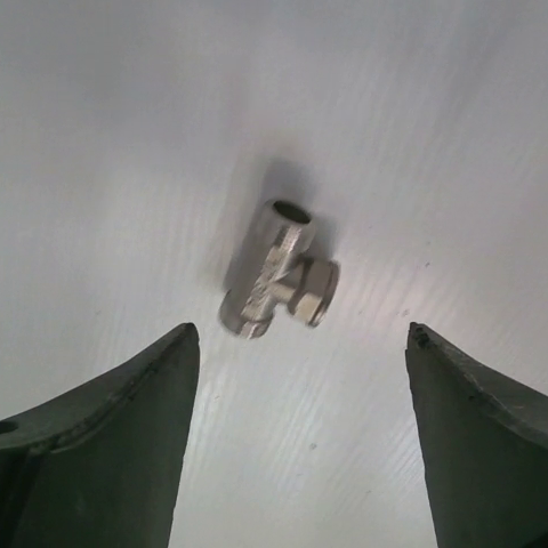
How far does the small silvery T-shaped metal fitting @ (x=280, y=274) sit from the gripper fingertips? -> Something like 3.7 centimetres.
